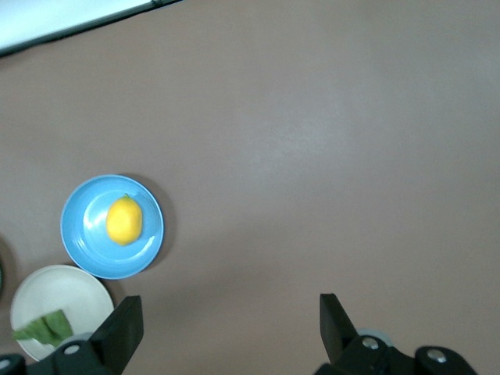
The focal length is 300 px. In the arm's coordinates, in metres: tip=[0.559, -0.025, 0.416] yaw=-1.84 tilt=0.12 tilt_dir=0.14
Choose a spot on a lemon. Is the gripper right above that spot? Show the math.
Lemon: pixel (123, 219)
Going straight down, the gripper lands at: (254, 217)
Error right in the image ≈ -0.228 m
Error up in the image ≈ 0.008 m
Image right, in the arm's axes = (cos(yaw), sin(yaw)) = (cos(-1.84), sin(-1.84)) = (-0.266, -0.964)
Image up, in the arm's axes = (-sin(yaw), cos(yaw)) = (0.964, -0.266)
Move = error right · image right + error up · image up = -0.228 · (-0.266, -0.964) + 0.008 · (0.964, -0.266) = (0.068, 0.218) m
Target = tip + move = (0.559, -0.025) + (0.068, 0.218) = (0.627, 0.193) m
Distance to move = √(0.068² + 0.218²) = 0.228 m
Lined up (within 0.02 m)? 0.228 ≥ 0.02, so no
